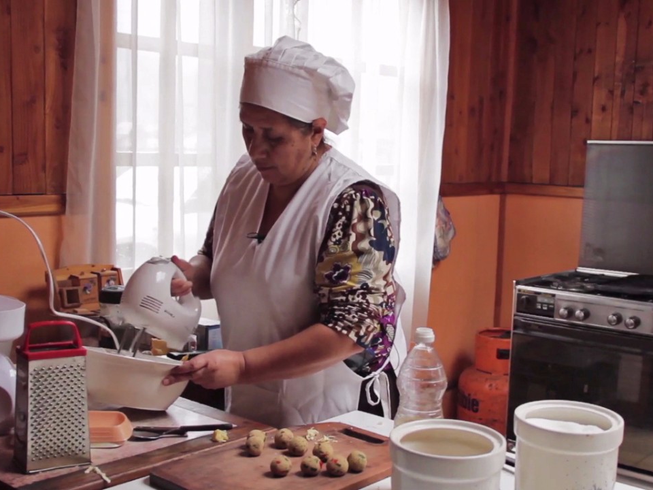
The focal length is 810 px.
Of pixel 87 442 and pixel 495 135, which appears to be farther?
pixel 495 135

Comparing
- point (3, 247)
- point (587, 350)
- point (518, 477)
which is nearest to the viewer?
point (518, 477)

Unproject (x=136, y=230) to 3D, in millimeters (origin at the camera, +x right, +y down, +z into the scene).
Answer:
(-593, -46, 2522)

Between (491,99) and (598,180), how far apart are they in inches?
28.3

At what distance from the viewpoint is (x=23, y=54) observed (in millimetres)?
2279

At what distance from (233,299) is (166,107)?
97 centimetres

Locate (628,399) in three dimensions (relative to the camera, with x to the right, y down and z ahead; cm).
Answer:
(114, 59, 305)

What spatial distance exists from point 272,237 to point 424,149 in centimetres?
203

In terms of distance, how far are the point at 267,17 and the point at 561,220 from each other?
78.3 inches

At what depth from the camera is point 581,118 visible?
3.99 metres

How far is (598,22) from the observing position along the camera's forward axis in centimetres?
392

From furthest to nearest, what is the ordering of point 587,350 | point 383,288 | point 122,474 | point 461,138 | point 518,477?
point 461,138 > point 587,350 > point 383,288 > point 122,474 > point 518,477

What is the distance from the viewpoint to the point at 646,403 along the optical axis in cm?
300

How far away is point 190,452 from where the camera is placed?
1.41 meters

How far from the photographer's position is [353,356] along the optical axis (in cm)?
176

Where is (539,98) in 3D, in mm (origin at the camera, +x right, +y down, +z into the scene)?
(1101, -759, 4172)

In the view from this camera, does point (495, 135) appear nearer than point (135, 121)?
No

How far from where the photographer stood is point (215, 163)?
268 cm

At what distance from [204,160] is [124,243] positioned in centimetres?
38

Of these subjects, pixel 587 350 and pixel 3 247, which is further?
pixel 587 350

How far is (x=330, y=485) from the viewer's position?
4.06ft

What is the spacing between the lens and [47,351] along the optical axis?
1343 millimetres

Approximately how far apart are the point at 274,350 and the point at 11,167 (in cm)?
115
